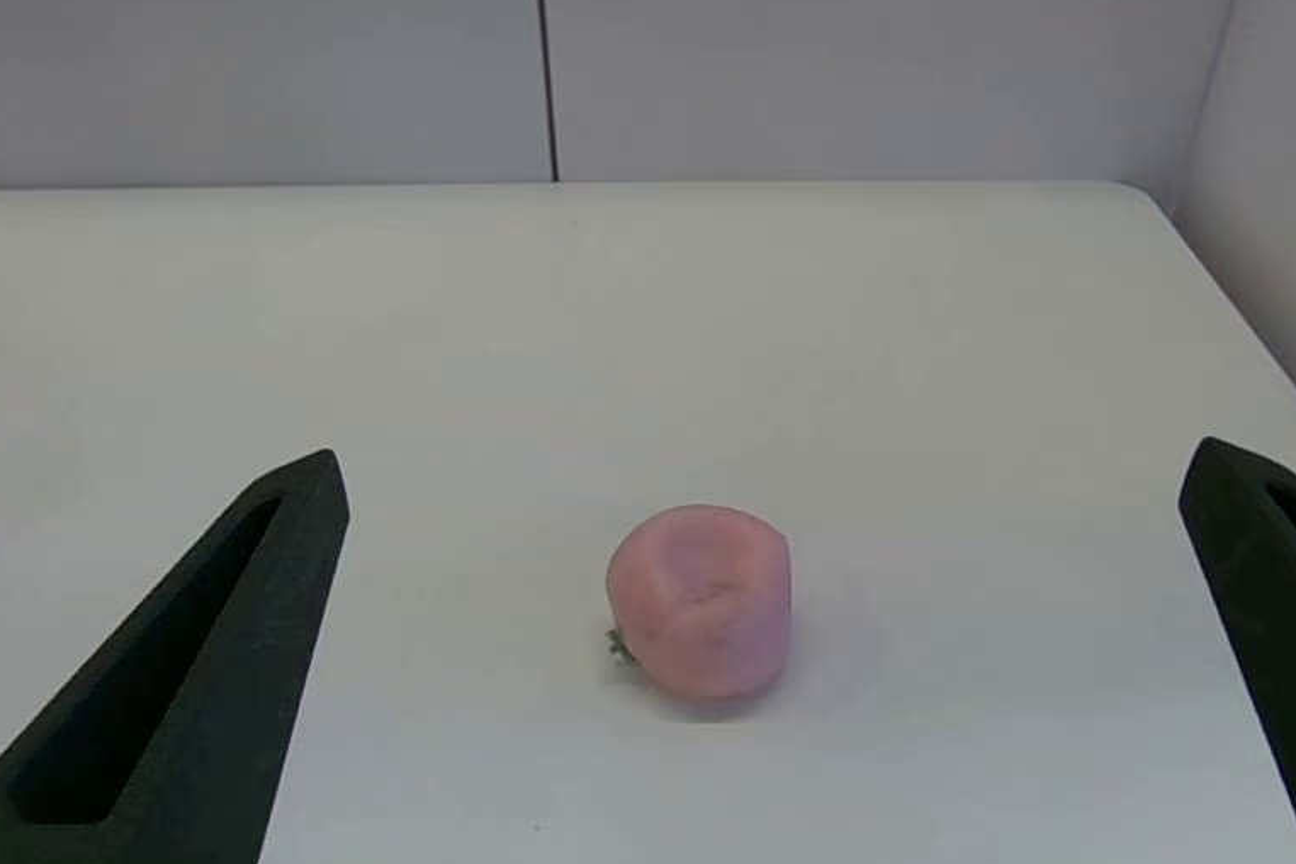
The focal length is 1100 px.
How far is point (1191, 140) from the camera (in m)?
0.67
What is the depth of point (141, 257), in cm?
65.6
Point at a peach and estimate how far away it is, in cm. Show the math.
Position in the image: (700, 593)
Endpoints: (698, 506), (698, 700)
Apparent size = 700 - 506 = 194 px
Physical size ≈ 6.3 cm
Depth = focal length * physical size / apparent size = 1100 * 6.3 / 194 = 35.7 cm
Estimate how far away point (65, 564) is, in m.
0.44
